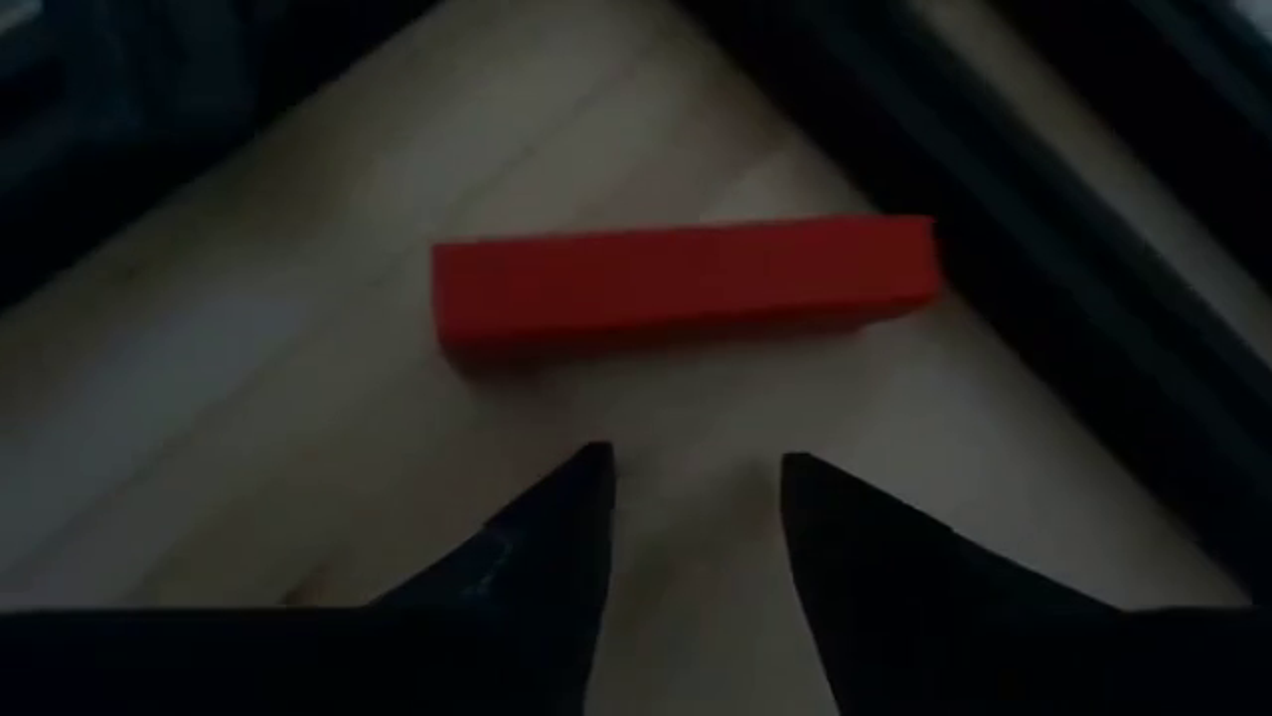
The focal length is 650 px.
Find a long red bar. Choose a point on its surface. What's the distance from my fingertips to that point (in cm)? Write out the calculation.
Where the fingertips would meet: pixel (705, 472), depth ≈ 10.9 cm
Long red bar: pixel (686, 285), depth ≈ 10.0 cm
Ahead = object depth − fingertip depth = 10.0 − 10.9 = -0.9 cm
Right of the fingertips ≈ -0.4 cm
Down from the fingertips ≈ -3.0 cm
Straight-line distance = √(ahead² + right² + down²) = √((-0.9)² + (-0.4)² + (-3.0)²) = 3.2 cm
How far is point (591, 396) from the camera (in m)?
0.112
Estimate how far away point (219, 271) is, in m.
0.106
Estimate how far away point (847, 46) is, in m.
0.115
